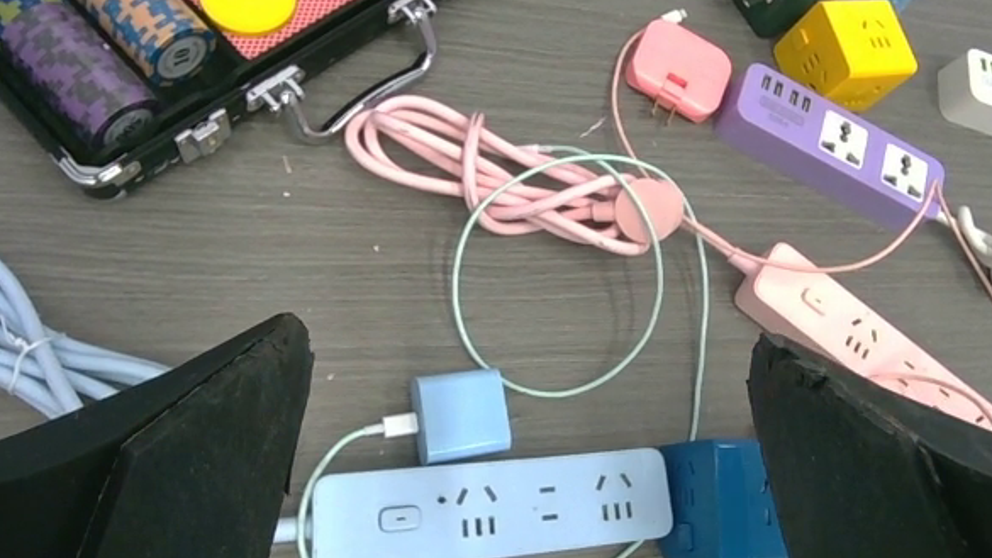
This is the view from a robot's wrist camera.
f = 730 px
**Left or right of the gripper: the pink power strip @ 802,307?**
Right.

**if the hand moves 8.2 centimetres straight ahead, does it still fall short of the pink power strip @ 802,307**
Yes.

